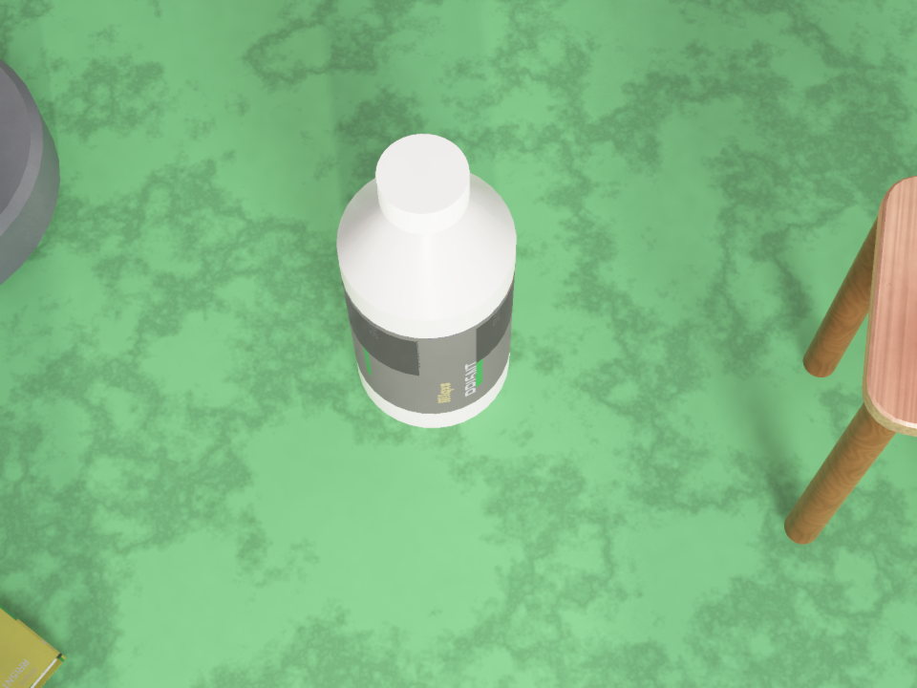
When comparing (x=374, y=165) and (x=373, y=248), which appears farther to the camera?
(x=374, y=165)

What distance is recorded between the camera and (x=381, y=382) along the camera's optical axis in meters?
0.539

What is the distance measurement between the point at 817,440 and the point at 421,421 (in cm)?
15.9

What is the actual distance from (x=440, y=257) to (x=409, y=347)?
4.6cm

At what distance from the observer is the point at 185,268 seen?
1.955ft

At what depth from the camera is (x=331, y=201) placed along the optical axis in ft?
2.000

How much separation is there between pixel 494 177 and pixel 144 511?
0.678 ft

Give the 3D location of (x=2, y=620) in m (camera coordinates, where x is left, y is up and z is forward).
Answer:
(0.170, -0.103, 0.523)

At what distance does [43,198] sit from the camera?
59.0 cm

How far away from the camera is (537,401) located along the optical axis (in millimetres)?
569

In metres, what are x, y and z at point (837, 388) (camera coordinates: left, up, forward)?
(-0.154, -0.018, 0.571)

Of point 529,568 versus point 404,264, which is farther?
point 529,568

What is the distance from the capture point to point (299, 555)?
1.780 feet

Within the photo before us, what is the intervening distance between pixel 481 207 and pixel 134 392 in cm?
18.5

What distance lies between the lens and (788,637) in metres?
0.528

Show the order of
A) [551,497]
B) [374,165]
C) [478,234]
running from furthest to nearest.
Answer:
1. [374,165]
2. [551,497]
3. [478,234]

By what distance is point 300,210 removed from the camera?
23.92 inches
